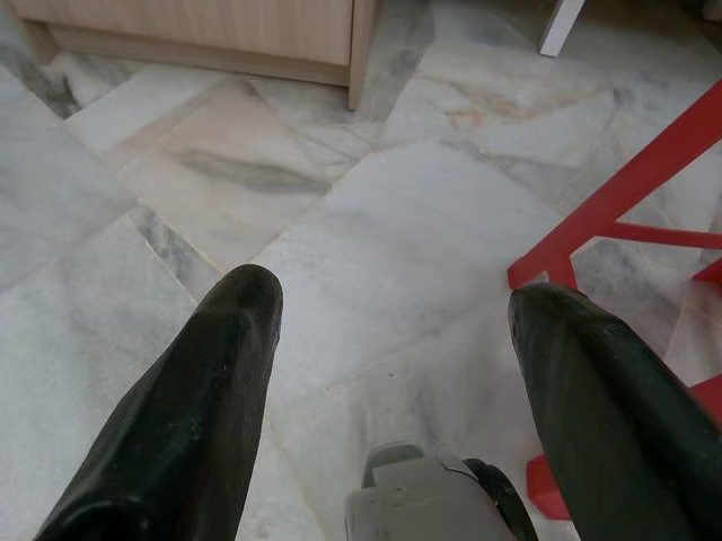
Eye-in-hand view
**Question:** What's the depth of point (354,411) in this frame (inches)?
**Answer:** Approx. 21.6 inches.

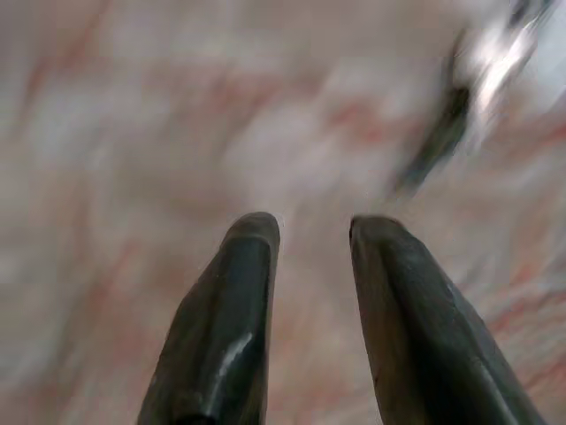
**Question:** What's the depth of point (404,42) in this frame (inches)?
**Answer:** Approx. 5.8 inches.

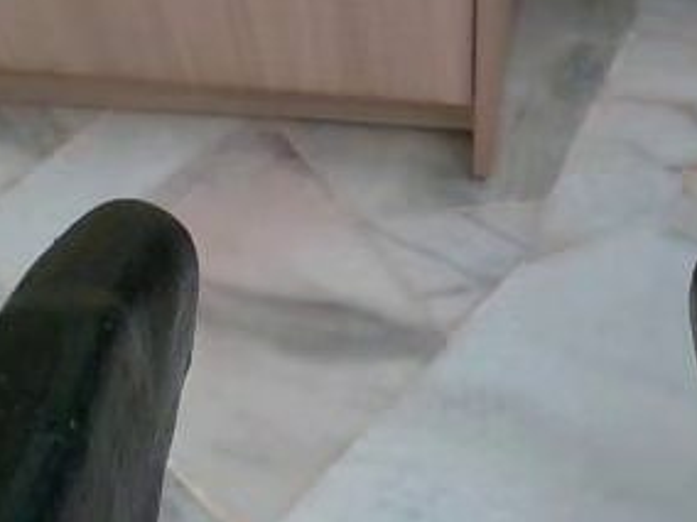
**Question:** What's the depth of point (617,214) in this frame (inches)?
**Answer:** Approx. 33.3 inches.

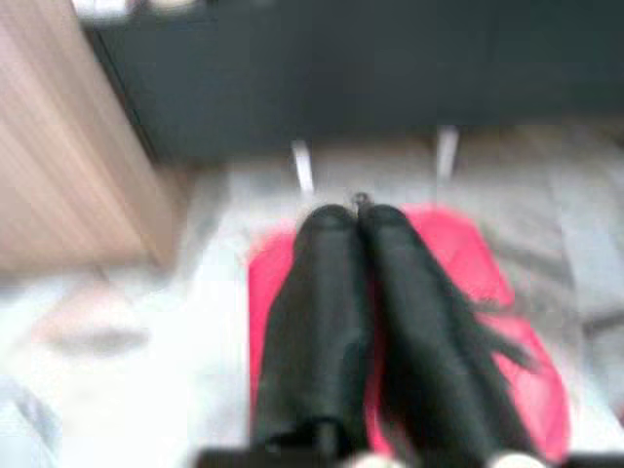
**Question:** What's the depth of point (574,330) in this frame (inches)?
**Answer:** Approx. 31.3 inches.

